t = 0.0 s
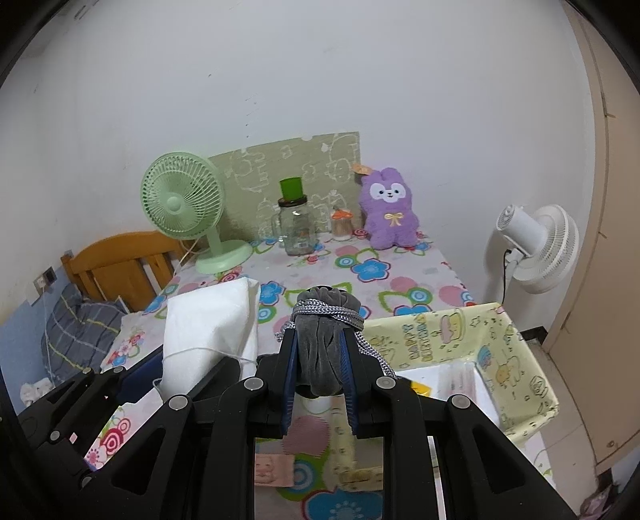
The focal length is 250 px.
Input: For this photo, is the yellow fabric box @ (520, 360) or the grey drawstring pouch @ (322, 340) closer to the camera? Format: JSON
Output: {"answer": "grey drawstring pouch"}
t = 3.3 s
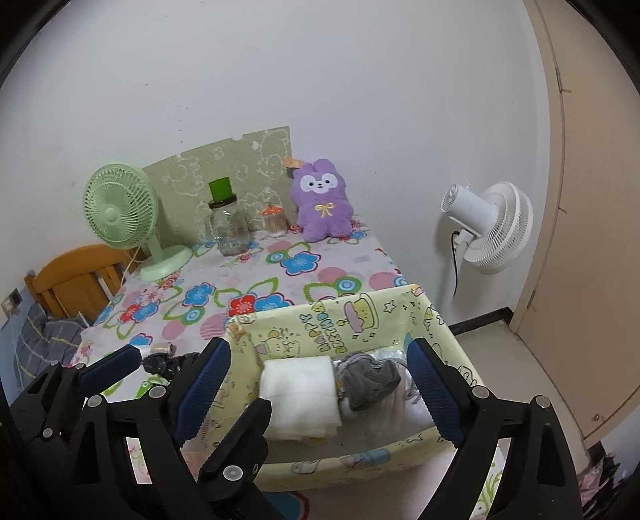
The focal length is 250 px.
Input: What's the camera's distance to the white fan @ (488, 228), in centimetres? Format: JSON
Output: {"answer_cm": 55.6}
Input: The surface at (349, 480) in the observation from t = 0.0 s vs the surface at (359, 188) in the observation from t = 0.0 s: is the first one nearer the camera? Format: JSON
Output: {"answer": true}
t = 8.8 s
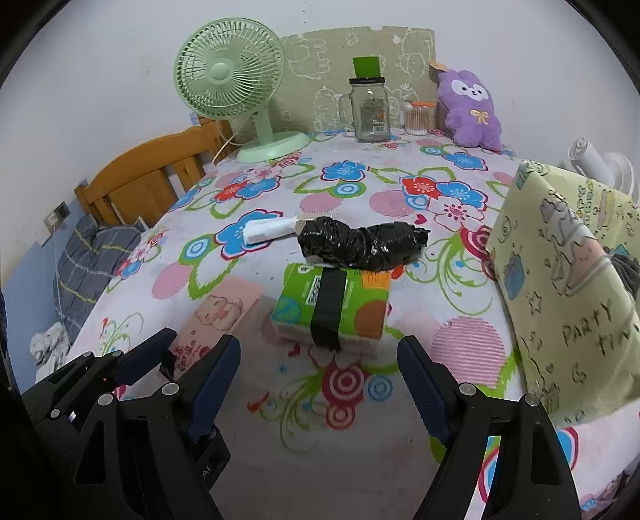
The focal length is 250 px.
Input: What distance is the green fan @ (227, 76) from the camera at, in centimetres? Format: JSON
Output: {"answer_cm": 29.5}
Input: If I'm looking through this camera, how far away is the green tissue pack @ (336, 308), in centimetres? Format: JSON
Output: {"answer_cm": 15.3}
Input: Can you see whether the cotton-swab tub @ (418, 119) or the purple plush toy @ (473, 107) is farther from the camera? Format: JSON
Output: {"answer": "cotton-swab tub"}
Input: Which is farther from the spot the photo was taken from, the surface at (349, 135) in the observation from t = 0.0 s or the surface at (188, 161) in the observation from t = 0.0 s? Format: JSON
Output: {"answer": "surface at (349, 135) in the observation from t = 0.0 s"}
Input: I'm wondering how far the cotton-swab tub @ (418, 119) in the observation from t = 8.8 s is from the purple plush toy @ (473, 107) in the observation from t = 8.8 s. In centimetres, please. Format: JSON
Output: {"answer_cm": 13.1}
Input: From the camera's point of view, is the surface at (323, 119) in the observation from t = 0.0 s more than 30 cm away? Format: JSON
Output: {"answer": true}
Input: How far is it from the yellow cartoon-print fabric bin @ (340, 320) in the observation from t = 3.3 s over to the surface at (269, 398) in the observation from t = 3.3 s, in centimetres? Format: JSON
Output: {"answer_cm": 10.2}
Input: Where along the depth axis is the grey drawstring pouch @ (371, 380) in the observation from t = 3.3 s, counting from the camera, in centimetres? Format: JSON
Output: {"answer_cm": 19.1}
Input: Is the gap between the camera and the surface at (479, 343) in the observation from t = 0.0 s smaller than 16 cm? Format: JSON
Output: {"answer": false}
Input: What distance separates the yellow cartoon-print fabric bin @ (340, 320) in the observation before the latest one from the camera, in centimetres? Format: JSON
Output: {"answer_cm": 24.2}
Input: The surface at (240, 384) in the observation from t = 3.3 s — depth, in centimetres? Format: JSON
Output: {"answer_cm": 19.7}
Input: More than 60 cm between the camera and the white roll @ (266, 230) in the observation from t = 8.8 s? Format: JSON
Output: {"answer": false}
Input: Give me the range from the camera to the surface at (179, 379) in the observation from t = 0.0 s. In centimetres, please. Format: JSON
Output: {"answer_cm": 10.8}
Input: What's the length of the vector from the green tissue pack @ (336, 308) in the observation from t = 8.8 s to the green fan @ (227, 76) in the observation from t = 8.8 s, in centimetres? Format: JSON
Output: {"answer_cm": 41.7}
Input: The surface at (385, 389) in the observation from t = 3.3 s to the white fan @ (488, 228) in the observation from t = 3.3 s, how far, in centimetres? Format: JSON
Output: {"answer_cm": 59.6}
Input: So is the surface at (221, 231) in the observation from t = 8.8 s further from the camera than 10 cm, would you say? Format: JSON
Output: {"answer": true}
